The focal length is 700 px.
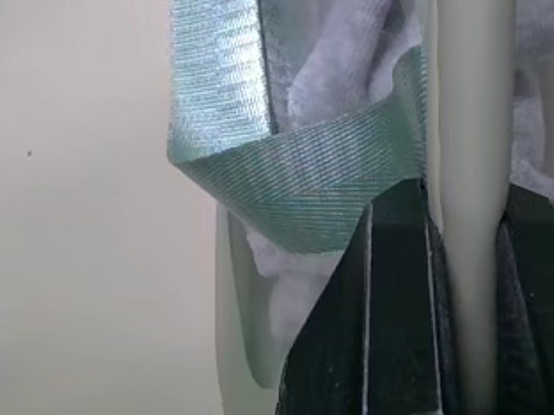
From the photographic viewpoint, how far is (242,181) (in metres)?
0.127

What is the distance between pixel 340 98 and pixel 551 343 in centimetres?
8.9

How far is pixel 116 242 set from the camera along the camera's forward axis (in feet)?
0.744

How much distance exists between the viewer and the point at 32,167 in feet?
0.759

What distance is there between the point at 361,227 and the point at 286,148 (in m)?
0.049

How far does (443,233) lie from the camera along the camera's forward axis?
2.85 inches

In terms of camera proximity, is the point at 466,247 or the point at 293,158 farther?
the point at 293,158

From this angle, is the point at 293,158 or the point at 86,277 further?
the point at 86,277

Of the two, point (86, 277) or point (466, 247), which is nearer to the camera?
point (466, 247)

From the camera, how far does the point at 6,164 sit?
0.231m

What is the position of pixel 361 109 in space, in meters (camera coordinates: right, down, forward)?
(0.013, -0.016, 0.110)

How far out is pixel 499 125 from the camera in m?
0.071

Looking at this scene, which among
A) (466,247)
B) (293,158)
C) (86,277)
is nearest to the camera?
(466,247)

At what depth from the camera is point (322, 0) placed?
0.484 feet

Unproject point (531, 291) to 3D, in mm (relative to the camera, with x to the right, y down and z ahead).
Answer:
(24, 8, 64)

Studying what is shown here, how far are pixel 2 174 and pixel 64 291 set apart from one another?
4.2 centimetres

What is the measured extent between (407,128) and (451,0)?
3.2 centimetres

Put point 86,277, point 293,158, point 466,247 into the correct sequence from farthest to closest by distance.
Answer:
point 86,277
point 293,158
point 466,247

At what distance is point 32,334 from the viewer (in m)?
0.222

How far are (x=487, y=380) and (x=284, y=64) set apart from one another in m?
0.090

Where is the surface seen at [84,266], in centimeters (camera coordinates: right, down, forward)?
(-5.7, 1.7, 22.5)

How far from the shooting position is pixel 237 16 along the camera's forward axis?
14.5 cm
